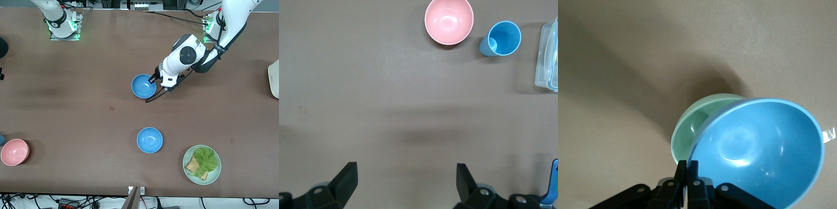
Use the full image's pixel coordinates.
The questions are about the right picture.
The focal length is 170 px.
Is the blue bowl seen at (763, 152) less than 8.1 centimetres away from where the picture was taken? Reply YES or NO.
NO
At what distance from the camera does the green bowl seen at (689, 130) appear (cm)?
Approximately 23.6 centimetres
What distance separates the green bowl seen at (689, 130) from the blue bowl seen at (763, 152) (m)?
Approximately 0.100 metres
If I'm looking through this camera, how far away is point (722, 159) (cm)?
Approximately 19.3 centimetres
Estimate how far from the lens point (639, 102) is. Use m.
Approximately 0.235 metres
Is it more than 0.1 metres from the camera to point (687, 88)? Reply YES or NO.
YES
